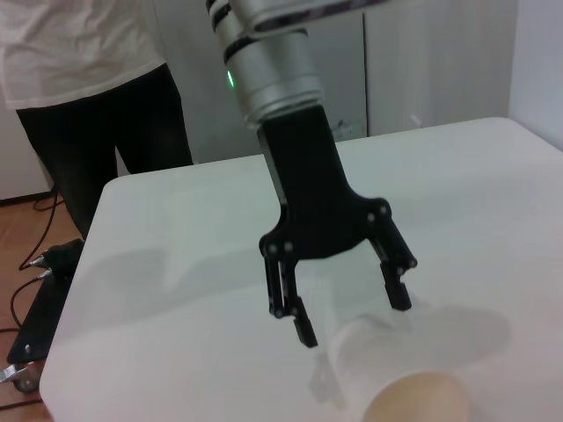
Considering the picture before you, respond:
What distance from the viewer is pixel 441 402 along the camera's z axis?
1.246 ft

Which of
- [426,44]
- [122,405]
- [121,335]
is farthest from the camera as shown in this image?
[426,44]

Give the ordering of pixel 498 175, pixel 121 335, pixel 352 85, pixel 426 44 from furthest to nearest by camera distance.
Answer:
pixel 352 85 > pixel 426 44 > pixel 498 175 > pixel 121 335

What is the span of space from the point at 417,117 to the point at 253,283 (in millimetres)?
876

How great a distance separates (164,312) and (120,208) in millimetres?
225

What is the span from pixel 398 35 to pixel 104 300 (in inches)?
40.86

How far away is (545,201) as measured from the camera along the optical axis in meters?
0.596

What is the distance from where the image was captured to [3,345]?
5.275ft

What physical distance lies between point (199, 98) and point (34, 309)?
31.56 inches

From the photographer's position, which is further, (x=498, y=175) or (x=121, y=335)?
(x=498, y=175)

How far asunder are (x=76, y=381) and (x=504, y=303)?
36.0cm

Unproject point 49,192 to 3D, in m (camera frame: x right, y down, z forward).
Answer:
(-1.071, -0.088, 2.421)

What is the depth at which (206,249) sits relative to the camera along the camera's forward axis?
57.4 cm

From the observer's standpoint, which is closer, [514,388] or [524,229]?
[514,388]

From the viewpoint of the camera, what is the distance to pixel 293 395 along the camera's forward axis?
1.302 feet

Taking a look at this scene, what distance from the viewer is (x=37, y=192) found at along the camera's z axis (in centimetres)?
241.5

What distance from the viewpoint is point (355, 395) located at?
392 mm

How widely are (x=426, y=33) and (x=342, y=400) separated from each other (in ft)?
3.027

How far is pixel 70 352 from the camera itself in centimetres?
45.7

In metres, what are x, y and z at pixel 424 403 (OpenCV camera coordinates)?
(0.096, 0.134, 0.378)

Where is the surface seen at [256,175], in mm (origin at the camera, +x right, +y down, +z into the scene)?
(-42, -50, 715)

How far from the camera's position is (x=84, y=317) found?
495mm
